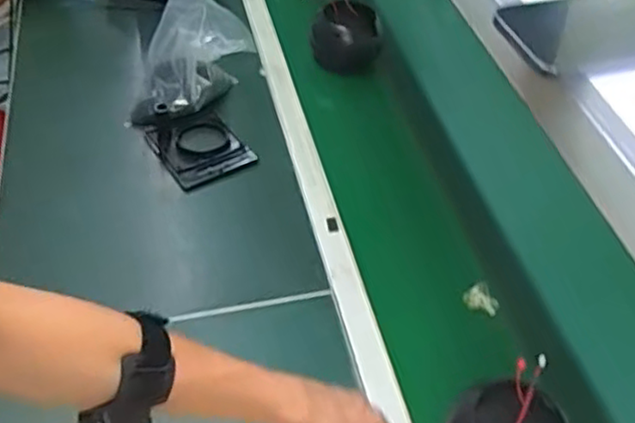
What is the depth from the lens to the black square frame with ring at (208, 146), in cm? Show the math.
Edge pixels: (144, 129), (258, 161)
Physical size across the line of sight ≈ 17.8 cm
Size in the image = √((258 − 144)² + (161 − 129)²) = 118 px
Focal length ≈ 680 px
Distance = focal length × physical size ÷ size in the image = 680 × 17.8 ÷ 118 = 102.6 cm
